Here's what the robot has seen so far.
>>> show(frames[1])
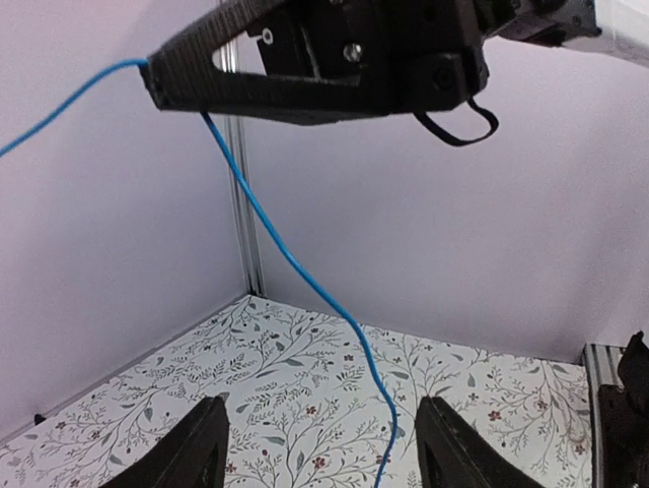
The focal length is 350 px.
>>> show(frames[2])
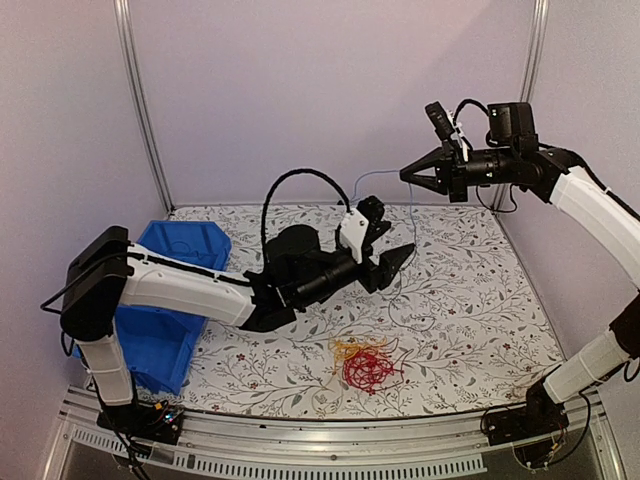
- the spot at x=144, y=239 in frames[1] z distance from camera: 0.577 meters
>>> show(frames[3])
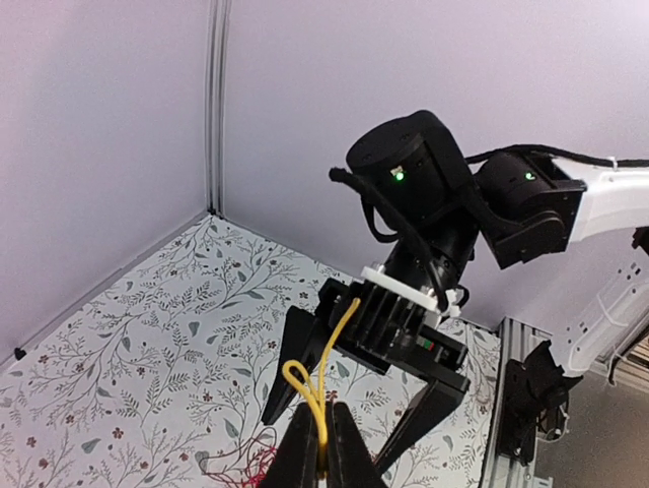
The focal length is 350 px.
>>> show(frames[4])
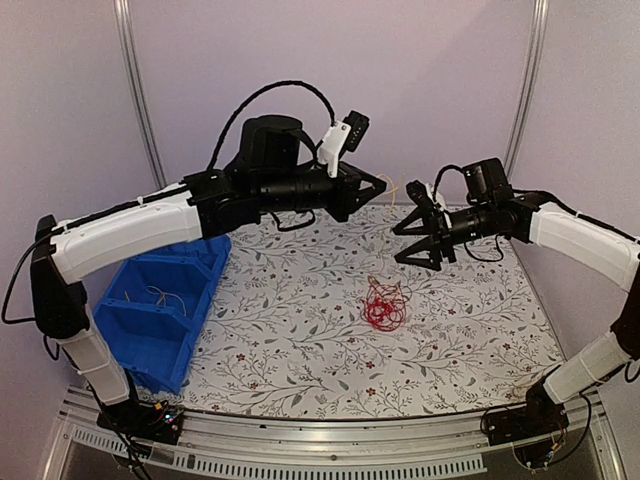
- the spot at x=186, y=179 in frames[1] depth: 0.645 meters
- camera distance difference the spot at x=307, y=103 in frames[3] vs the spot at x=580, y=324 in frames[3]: 0.261 meters
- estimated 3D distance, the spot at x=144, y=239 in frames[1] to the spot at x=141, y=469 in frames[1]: 0.598 meters
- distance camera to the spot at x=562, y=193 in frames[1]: 0.437 meters
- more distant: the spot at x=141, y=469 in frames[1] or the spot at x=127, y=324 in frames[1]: The spot at x=127, y=324 in frames[1]
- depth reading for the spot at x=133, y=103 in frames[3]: 0.511 meters
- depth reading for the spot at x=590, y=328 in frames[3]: 0.338 meters
